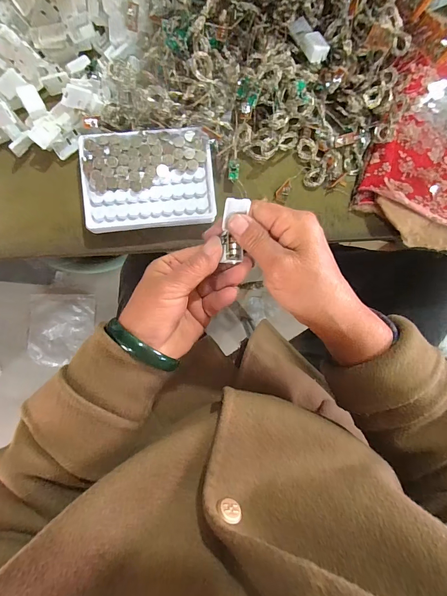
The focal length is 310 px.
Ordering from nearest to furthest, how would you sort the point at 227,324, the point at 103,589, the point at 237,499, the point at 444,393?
the point at 103,589
the point at 237,499
the point at 444,393
the point at 227,324

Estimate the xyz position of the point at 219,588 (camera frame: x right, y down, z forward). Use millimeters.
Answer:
(-2, 146, 156)

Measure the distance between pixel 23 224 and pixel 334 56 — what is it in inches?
14.20

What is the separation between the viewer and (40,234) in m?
0.331

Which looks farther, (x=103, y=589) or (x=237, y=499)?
(x=237, y=499)

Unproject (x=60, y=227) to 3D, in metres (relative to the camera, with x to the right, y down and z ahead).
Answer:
(-0.174, -0.075, 0.333)

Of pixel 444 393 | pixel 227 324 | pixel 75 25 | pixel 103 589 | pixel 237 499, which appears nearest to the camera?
pixel 103 589

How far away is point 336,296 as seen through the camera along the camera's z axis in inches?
9.14

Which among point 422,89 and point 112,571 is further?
point 422,89

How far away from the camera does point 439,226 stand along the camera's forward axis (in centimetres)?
32.3

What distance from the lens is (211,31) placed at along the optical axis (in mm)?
301

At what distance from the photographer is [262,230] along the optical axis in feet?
0.814

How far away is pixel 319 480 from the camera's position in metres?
0.205

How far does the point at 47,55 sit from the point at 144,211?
0.619ft

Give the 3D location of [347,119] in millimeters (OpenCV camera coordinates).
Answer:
(134, -193, 337)

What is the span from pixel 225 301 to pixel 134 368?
0.299 feet

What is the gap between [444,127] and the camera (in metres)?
0.331

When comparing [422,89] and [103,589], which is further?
[422,89]

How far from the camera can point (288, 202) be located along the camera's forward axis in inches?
13.39

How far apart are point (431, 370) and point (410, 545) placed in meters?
0.122

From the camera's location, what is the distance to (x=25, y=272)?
77.7cm

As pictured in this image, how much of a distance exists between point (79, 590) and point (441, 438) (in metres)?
0.262

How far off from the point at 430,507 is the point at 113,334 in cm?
27.8
